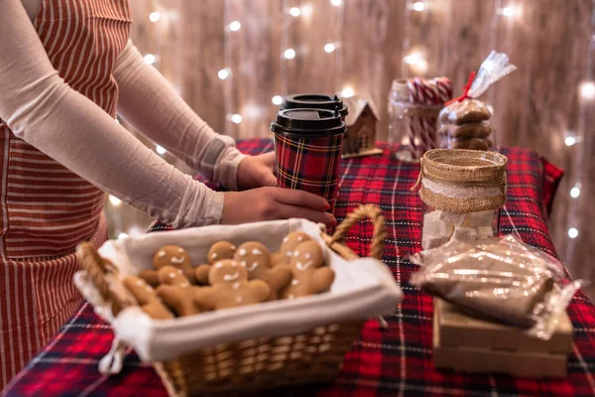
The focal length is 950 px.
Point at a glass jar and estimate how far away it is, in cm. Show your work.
Pixel: (461, 195)
Edges: (435, 247), (481, 152)
Span in the image = √((481 − 435)² + (247 − 152)²) = 106 px
Actual span ≈ 13.9 cm
Distance from the camera = focal length × actual span / span in the image = 950 × 13.9 / 106 = 124.6 cm
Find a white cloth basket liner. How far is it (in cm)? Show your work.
Pixel: (247, 321)
Edges: (86, 297), (399, 288)
Span in the image = √((399 − 86)² + (297 − 288)²) = 313 px
Actual span ≈ 31.0 cm
Distance from the camera = focal length × actual span / span in the image = 950 × 31.0 / 313 = 94.1 cm
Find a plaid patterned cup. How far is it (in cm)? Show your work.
Pixel: (309, 151)
Edges: (300, 109), (329, 211)
Span in the image = √((329 − 300)² + (211 − 109)²) = 106 px
Actual span ≈ 14.9 cm
Distance from the camera = focal length × actual span / span in the image = 950 × 14.9 / 106 = 133.5 cm
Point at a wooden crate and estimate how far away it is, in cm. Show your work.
Pixel: (497, 345)
Edges: (433, 335), (566, 356)
Span in the image = √((566 − 433)² + (356 − 335)²) = 135 px
Actual span ≈ 14.4 cm
Distance from the camera = focal length × actual span / span in the image = 950 × 14.4 / 135 = 101.3 cm
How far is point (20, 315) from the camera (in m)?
1.44
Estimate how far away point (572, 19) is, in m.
2.24
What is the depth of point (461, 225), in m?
1.27
